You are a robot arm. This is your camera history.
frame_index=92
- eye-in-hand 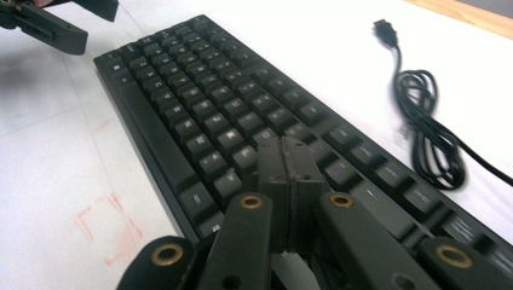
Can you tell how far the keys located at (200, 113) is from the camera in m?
Roughly 0.191 m
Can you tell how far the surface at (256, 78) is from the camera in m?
Roughly 0.217 m
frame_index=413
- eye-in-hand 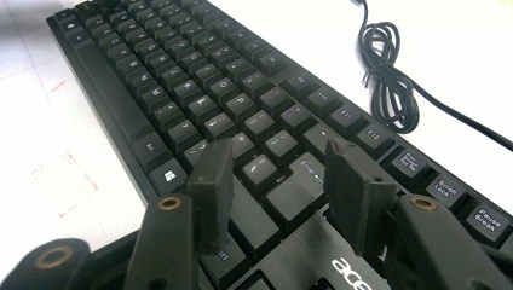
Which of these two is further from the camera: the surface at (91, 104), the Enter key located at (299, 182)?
The surface at (91, 104)
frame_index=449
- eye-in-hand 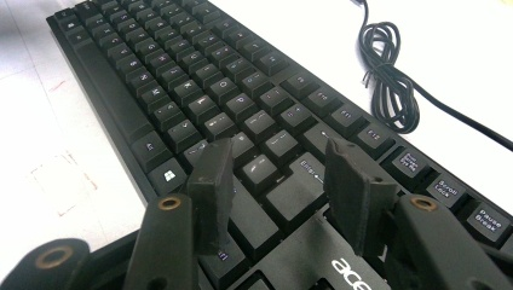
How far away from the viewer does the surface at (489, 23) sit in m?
Roughly 0.240 m
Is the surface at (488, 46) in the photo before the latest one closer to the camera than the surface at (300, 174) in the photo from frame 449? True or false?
False
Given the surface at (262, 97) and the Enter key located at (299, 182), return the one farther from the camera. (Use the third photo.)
The surface at (262, 97)
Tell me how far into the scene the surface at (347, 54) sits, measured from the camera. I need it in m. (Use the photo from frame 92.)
Roughly 0.264 m
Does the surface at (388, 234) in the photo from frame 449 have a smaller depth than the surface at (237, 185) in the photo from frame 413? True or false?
True
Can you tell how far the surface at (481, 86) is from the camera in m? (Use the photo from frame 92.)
Roughly 0.228 m
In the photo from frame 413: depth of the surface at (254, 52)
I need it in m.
Roughly 0.186 m
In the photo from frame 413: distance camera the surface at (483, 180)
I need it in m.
Roughly 0.149 m
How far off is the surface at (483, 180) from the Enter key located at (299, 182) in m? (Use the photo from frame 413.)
Roughly 0.111 m
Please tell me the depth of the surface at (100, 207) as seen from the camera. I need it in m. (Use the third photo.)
Roughly 0.147 m
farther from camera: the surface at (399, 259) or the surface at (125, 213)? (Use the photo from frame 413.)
The surface at (125, 213)
